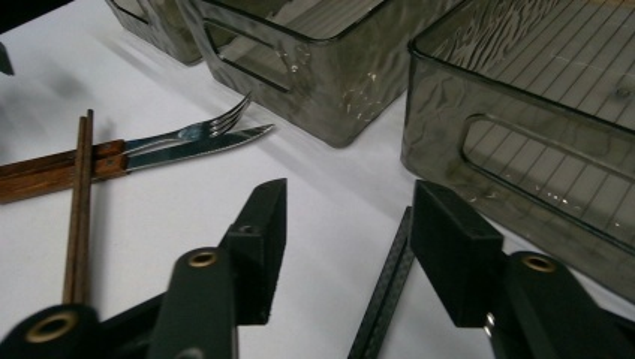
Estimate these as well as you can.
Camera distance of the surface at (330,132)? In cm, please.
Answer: 20.3
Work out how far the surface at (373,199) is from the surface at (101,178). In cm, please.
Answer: 18.8
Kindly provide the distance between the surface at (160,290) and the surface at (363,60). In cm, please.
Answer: 16.4
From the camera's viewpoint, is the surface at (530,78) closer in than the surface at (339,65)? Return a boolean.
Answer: false
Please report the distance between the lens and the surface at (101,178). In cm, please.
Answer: 22.6
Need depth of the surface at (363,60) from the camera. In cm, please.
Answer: 17.5
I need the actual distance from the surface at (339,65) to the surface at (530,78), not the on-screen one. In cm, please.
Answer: 14.7
